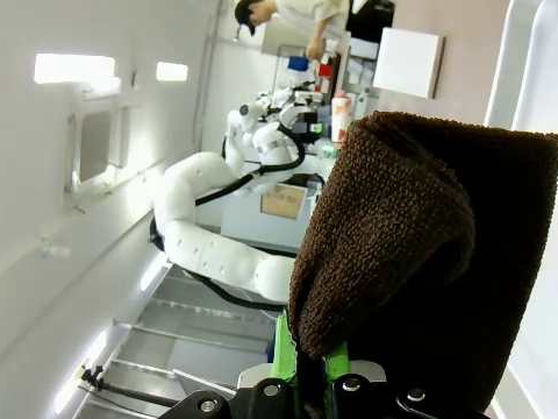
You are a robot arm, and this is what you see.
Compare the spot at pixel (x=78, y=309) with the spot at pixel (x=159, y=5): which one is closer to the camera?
The spot at pixel (x=78, y=309) sits closer.

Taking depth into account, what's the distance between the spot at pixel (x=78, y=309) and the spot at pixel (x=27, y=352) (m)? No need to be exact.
The distance is about 0.7 m.

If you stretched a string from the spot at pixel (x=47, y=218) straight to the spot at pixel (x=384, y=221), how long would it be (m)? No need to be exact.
2.8 m

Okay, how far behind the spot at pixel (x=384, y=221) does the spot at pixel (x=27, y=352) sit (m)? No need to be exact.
It's 2.2 m farther away.

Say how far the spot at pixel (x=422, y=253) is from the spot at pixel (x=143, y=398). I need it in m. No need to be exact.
My estimate is 0.8 m.

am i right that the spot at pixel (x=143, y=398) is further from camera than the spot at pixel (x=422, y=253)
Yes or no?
yes

